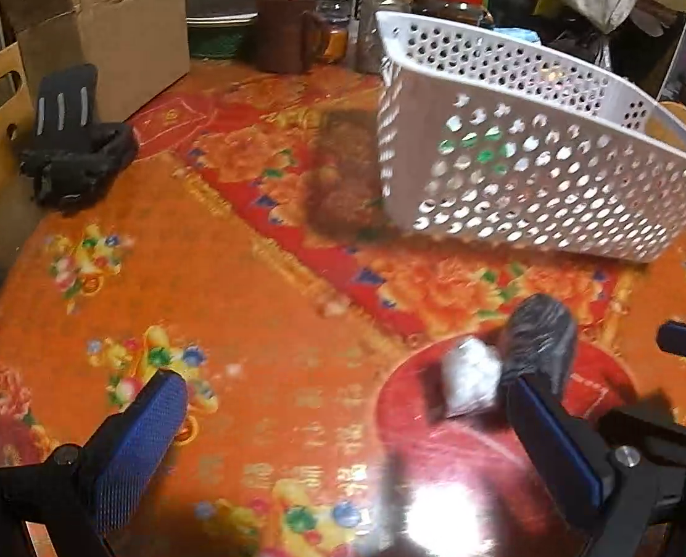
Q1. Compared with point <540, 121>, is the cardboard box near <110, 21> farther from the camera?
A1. yes

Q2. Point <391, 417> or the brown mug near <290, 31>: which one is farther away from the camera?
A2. the brown mug near <290, 31>

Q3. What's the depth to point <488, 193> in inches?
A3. about 8.4 inches

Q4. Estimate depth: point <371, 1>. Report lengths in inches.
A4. about 15.9 inches

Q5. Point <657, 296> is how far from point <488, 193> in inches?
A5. about 8.1 inches

